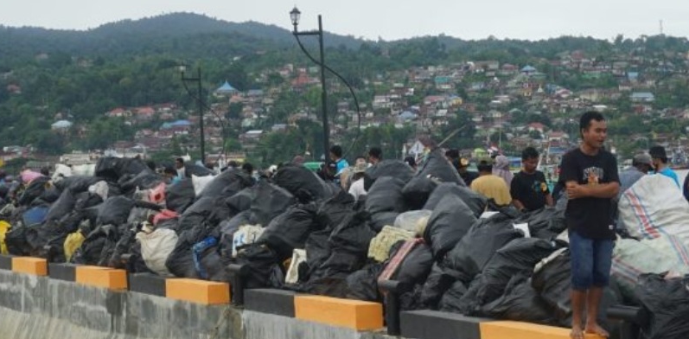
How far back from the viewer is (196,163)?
23278 mm

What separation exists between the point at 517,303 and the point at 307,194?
236 inches

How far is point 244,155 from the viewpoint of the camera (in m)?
69.1

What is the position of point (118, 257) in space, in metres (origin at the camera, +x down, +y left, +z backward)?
(0.87, 2.24, -13.47)

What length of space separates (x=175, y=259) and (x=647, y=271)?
5.53 metres

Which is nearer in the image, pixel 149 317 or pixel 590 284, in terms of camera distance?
pixel 590 284

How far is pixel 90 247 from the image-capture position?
14.8 m

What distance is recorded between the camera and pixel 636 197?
9053mm

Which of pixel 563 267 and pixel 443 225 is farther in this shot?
pixel 443 225

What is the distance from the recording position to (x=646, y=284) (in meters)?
7.30

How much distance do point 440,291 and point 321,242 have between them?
1.95m

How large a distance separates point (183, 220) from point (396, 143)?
175ft

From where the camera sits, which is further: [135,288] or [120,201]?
[120,201]

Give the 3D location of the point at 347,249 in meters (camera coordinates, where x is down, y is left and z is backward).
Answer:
(0.61, -0.02, -10.27)

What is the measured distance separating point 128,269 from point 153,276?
85 cm

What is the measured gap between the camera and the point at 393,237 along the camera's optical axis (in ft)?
32.9

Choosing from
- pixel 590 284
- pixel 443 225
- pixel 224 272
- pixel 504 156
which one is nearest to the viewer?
pixel 590 284

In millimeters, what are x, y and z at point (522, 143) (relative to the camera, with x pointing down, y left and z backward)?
(-1117, -7801, -59318)

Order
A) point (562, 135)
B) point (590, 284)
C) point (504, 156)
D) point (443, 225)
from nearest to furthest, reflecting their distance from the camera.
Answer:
point (590, 284)
point (443, 225)
point (504, 156)
point (562, 135)

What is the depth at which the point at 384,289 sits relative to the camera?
888 centimetres

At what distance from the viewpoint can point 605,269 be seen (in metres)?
7.25

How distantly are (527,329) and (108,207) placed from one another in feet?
30.1

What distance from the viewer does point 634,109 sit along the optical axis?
77.0m
